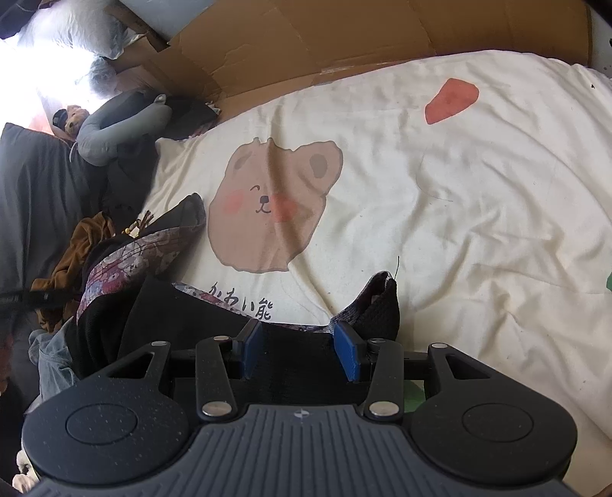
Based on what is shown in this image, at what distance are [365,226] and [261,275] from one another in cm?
11.2

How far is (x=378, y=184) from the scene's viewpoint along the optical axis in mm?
244

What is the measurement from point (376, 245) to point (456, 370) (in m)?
0.155

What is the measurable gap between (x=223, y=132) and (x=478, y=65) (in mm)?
417

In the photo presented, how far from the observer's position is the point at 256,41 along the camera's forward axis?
15.57 inches

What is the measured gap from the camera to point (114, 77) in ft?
1.683

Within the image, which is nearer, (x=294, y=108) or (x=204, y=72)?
(x=294, y=108)

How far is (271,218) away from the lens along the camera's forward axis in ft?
0.978

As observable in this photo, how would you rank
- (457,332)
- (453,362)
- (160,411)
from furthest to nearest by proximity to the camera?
(457,332), (453,362), (160,411)

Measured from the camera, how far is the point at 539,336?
5.15 inches

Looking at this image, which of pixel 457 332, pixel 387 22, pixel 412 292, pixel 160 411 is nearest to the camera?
pixel 160 411

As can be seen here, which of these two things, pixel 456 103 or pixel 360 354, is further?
pixel 456 103

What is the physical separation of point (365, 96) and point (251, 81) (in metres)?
0.335

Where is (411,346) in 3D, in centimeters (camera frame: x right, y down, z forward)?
(7.3, 5.9, 17.8)

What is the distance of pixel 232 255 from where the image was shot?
0.313 meters

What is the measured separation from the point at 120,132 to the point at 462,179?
2.109ft

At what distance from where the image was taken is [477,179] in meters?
0.191

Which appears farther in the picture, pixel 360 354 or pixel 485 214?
pixel 485 214

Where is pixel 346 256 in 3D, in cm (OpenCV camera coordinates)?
(3.4, -0.3, 23.4)

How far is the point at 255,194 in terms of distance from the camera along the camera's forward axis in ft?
1.073

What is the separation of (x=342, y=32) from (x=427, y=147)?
0.258 meters

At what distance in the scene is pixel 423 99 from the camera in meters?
0.250

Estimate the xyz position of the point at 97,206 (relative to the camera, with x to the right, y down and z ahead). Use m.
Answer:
(-0.509, -0.130, 0.548)
